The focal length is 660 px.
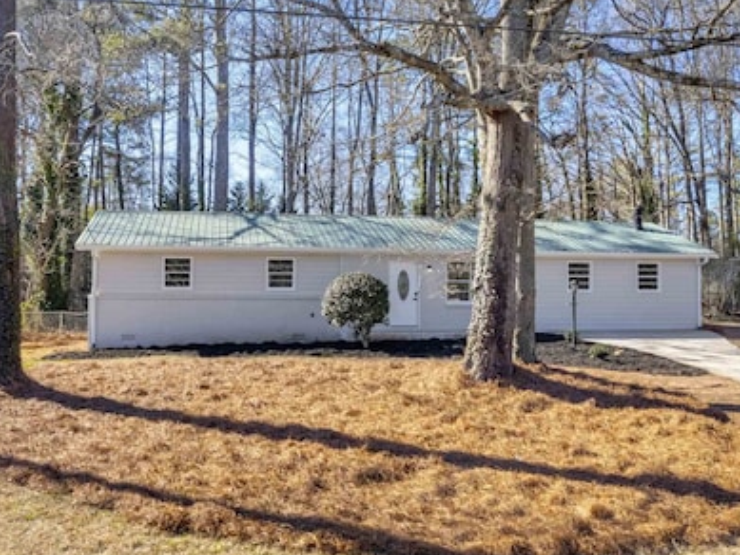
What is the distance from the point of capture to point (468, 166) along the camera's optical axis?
2719 centimetres

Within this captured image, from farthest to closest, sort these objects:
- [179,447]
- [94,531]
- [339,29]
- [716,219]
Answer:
1. [716,219]
2. [339,29]
3. [179,447]
4. [94,531]

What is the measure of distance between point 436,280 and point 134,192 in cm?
2053

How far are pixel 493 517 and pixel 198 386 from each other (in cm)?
489

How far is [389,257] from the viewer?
1587 cm

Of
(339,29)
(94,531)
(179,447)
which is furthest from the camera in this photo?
(339,29)

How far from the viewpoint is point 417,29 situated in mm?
8841

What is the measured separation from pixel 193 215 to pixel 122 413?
10.2m

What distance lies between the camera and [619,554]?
4.26 meters

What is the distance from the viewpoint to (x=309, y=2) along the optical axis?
6.86 m

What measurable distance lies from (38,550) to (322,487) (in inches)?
80.4

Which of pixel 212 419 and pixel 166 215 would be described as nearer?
pixel 212 419

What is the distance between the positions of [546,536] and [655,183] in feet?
87.7

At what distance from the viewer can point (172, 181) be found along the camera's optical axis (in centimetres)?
2977

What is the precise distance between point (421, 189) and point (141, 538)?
2360 centimetres

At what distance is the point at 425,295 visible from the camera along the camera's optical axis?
53.1ft

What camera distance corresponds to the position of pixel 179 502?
15.9 ft

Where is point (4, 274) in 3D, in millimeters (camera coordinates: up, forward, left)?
(39, 8036, 4528)

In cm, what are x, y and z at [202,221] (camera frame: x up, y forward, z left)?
(142, 1638, 421)

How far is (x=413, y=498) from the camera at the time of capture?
511 centimetres

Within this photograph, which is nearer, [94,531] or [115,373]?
[94,531]

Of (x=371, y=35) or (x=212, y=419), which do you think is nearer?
(x=212, y=419)

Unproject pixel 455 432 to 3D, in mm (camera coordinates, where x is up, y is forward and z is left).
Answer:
(-1546, 6719, -851)
